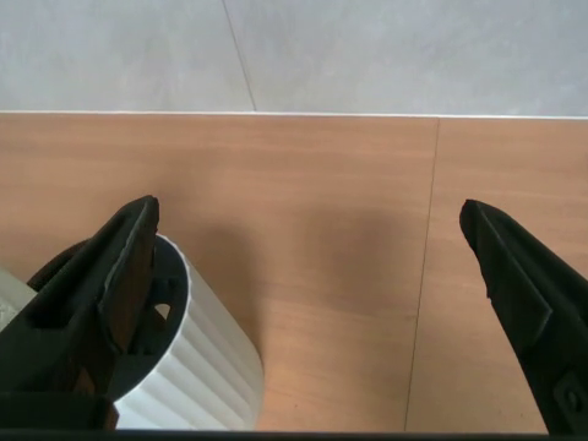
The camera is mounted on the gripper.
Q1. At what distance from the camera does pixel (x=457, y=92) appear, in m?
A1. Approximately 0.643m

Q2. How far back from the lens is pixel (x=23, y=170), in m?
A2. Approximately 0.793m

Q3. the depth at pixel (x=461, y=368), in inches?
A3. Approximately 16.2in

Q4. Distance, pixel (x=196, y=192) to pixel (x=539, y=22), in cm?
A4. Approximately 54.4cm

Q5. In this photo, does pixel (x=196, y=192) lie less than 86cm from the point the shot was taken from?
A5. Yes

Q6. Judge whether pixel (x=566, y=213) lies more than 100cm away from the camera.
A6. No

